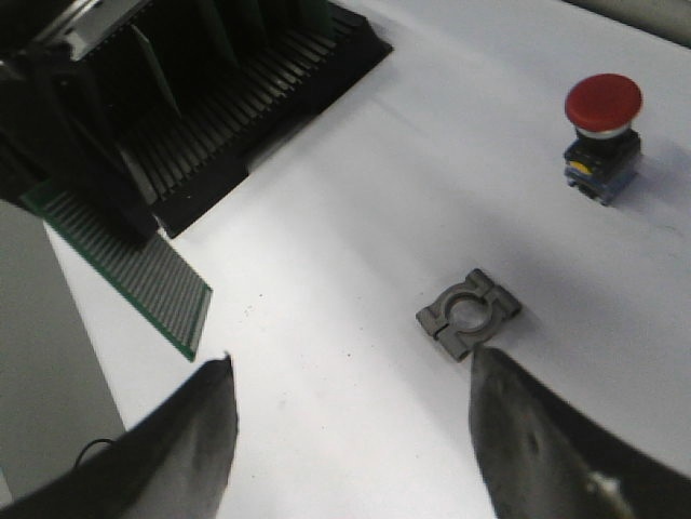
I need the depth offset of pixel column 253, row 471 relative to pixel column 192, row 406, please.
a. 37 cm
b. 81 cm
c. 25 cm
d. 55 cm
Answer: c
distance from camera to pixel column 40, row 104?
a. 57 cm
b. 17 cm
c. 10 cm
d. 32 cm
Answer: b
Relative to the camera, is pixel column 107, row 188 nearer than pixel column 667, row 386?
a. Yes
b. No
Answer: a
